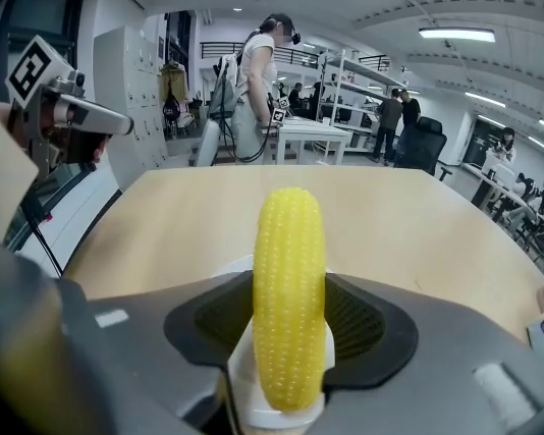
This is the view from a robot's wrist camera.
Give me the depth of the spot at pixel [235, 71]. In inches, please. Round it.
about 25in
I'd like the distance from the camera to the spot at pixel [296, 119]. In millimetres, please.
about 1263mm
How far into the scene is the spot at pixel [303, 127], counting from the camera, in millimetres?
about 922mm
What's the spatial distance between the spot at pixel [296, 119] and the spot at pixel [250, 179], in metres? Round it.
about 1.28m
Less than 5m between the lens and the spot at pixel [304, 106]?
yep
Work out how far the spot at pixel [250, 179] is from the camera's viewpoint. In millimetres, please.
about 333mm
